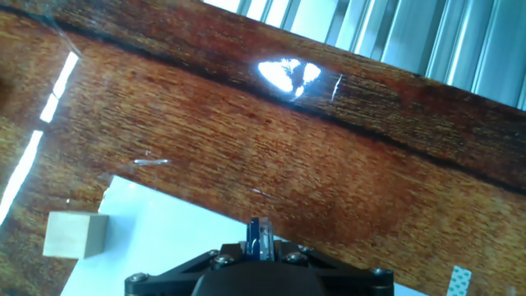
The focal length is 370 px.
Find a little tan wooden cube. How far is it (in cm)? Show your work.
Position in the image: (76, 233)
Endpoints: (73, 257), (77, 211)
Apparent size = sqrt((77 - 73)^2 + (257 - 211)^2) = 46 px
Physical size ≈ 3.1 cm
Distance from the camera = focal length * physical size / apparent size = 370 * 3.1 / 46 = 24.9 cm
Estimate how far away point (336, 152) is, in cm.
29.5
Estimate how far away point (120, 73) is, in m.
0.309
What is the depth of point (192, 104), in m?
0.303
